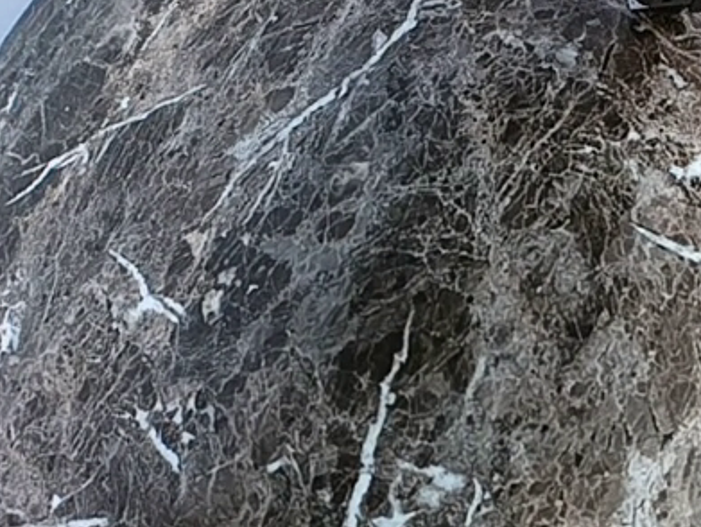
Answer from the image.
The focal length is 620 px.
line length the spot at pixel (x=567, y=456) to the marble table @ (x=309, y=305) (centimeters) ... 13
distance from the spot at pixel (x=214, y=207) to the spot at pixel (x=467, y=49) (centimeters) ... 15
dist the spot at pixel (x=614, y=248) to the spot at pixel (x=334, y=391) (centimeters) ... 13
